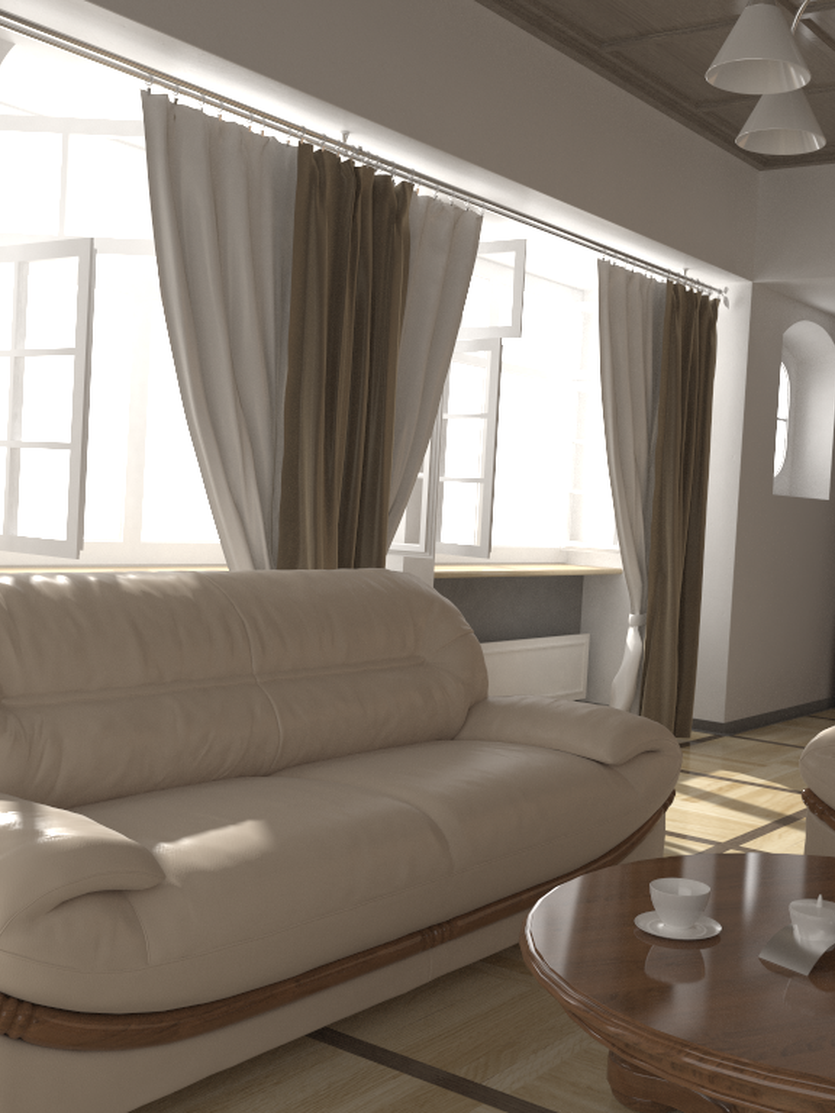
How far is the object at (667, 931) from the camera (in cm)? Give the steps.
Edges: (634, 922), (721, 930)
Actual size ≈ 15.0 cm
Size in the image = √((721 − 634)² + (930 − 922)²) = 87 px
Focal length ≈ 1290 px
Depth = focal length × actual size / size in the image = 1290 × 15.0 / 87 = 222.4 cm
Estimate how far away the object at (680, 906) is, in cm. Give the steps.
Edges: (650, 893), (710, 893)
Actual size ≈ 10.4 cm
Size in the image = 710 − 650 = 60 px
Depth = focal length × actual size / size in the image = 1290 × 10.4 / 60 = 223.6 cm
